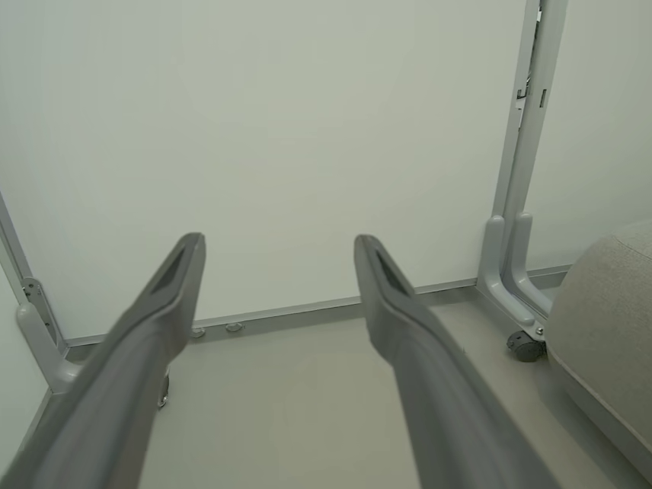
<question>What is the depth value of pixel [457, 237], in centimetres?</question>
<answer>~82.7 centimetres</answer>
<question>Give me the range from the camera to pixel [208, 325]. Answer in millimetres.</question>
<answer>~759 millimetres</answer>
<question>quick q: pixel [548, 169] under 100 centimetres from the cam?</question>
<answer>yes</answer>
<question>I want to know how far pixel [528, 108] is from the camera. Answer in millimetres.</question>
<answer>~737 millimetres</answer>
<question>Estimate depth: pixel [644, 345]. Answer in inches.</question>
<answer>~19.6 inches</answer>
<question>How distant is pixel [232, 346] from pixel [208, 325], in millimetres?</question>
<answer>~72 millimetres</answer>
